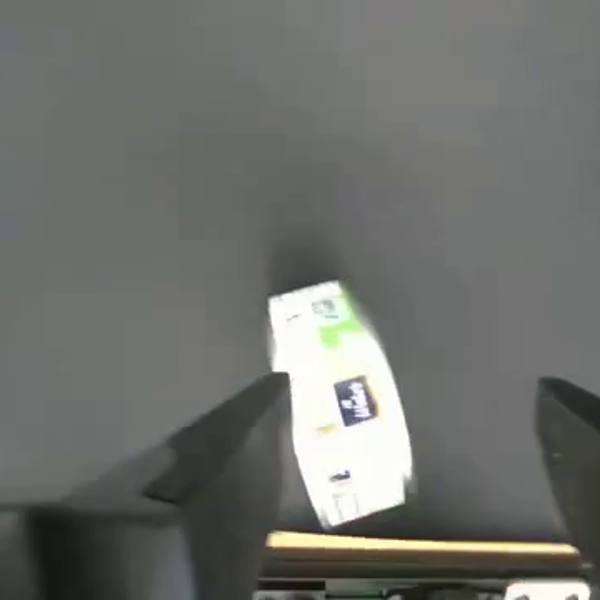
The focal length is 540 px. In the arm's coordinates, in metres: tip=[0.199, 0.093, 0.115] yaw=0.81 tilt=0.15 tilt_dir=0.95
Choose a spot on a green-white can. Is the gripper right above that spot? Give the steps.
Green-white can: pixel (339, 405)
Where the gripper would land: (349, 251)
Error right in the image ≈ -0.013 m
Error up in the image ≈ -0.022 m
Image right, in the arm's axes = (cos(yaw), sin(yaw)) = (cos(0.81), sin(0.81)) = (0.689, 0.724)
Image up, in the arm's axes = (-sin(yaw), cos(yaw)) = (-0.724, 0.689)
Move = error right * image right + error up * image up = -0.013 * (0.689, 0.724) + (-0.022) * (-0.724, 0.689) = (0.007, -0.025) m
New position = tip + move = (0.199, 0.093) + (0.007, -0.025) = (0.206, 0.068) m
Length of the move = sqrt(0.007^2 + (-0.025)^2) = 0.026 m
Lined up (within 0.02 m)? 0.026 >= 0.02, so no
